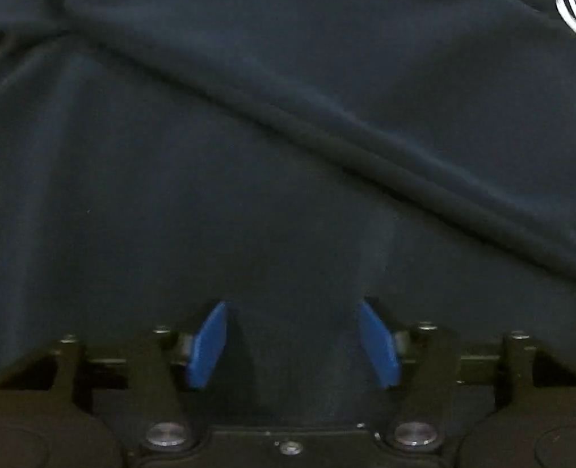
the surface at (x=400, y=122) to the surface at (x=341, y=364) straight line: 109 mm
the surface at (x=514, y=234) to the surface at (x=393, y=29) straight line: 120 mm
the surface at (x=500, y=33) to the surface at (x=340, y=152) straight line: 127 mm
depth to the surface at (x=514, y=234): 166 mm
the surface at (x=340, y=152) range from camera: 176 mm
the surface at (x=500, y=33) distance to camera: 197 mm
